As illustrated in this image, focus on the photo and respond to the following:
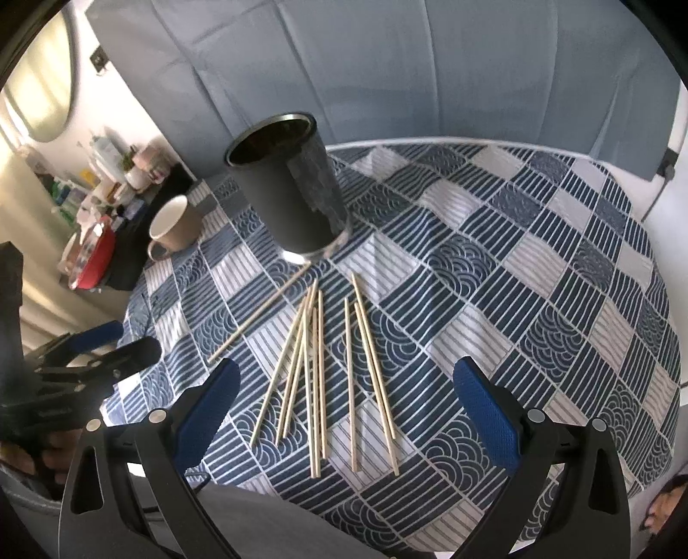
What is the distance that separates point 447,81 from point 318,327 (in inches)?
16.54

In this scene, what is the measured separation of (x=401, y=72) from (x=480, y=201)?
0.24m

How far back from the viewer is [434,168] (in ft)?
1.25

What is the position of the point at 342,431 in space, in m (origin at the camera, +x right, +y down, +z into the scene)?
(0.000, 0.149, 0.243)

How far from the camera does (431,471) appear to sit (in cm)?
20.2

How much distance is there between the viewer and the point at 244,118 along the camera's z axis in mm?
416

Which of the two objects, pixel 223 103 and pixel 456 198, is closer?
pixel 456 198

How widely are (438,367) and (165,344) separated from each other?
39.4 cm

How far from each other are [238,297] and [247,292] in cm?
1.6

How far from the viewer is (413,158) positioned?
1.338 feet

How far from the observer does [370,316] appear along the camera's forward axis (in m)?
0.30

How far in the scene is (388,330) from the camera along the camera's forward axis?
11.13 inches

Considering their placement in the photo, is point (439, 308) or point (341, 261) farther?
point (341, 261)

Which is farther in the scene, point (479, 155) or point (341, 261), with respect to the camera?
point (479, 155)

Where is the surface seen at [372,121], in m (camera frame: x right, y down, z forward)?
(0.052, -0.294, 0.406)

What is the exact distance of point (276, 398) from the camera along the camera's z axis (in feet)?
0.90

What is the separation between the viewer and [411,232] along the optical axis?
13.27 inches

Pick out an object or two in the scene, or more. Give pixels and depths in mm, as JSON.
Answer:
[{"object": "dark metal tumbler", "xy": [288, 193], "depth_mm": 257}, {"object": "chopsticks", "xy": [322, 378], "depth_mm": 271}]
